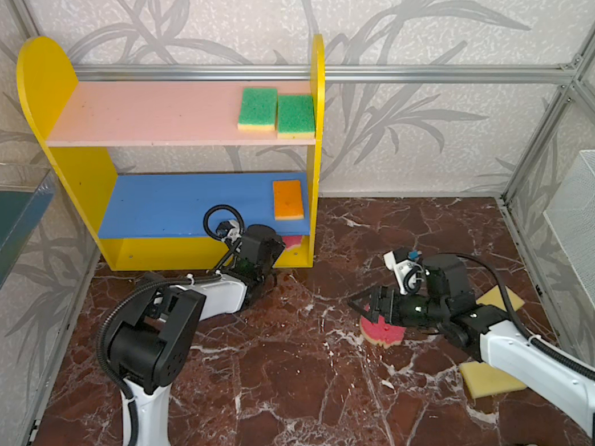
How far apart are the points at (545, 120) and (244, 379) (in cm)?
97.5
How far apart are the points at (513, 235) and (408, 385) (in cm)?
56.6
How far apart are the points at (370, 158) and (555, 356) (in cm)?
76.4
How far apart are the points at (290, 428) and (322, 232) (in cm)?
51.5
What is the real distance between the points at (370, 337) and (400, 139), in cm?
54.3
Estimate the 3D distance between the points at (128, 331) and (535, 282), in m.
0.993
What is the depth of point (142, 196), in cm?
103.2
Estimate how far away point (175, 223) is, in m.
0.978
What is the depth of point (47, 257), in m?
0.985
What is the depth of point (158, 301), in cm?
59.3
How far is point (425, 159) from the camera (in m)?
1.198
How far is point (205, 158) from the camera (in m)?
1.185
